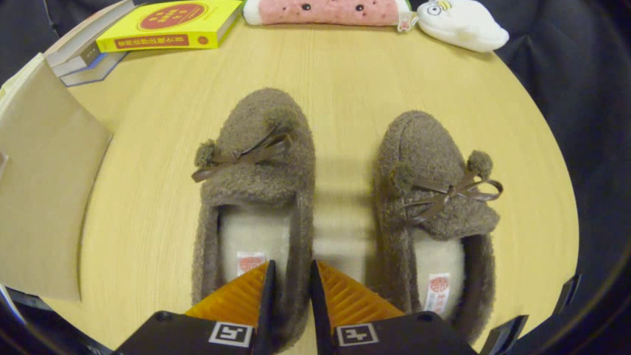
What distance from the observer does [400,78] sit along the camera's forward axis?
300 millimetres

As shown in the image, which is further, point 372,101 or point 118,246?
point 372,101

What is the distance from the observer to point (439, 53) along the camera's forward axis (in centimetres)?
35.5

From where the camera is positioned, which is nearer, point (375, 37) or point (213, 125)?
point (213, 125)

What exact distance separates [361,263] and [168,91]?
0.328 m

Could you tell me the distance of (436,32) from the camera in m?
0.340

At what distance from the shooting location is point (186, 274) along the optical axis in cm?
16.3

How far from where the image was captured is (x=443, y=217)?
137 millimetres

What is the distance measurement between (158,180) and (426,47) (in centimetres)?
50.5

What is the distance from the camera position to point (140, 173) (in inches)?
7.93

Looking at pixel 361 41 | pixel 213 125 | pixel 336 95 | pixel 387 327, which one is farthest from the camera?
pixel 361 41

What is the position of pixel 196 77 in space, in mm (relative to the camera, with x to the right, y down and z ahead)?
(-165, -158, 273)

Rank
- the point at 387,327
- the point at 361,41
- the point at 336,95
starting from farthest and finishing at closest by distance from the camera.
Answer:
1. the point at 361,41
2. the point at 336,95
3. the point at 387,327

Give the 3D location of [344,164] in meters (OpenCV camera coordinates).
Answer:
(0.027, -0.014, 0.224)

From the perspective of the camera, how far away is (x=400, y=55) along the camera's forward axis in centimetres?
33.4

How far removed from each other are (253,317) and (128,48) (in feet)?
1.608

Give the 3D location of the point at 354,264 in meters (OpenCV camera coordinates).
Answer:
(0.032, 0.081, 0.180)

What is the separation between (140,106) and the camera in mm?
243

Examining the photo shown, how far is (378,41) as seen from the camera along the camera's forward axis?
35.0 centimetres

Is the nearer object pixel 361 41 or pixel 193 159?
pixel 193 159

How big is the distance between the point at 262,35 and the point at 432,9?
35.1 centimetres

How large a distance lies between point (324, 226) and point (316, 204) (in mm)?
23

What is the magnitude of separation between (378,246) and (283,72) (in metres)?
0.264
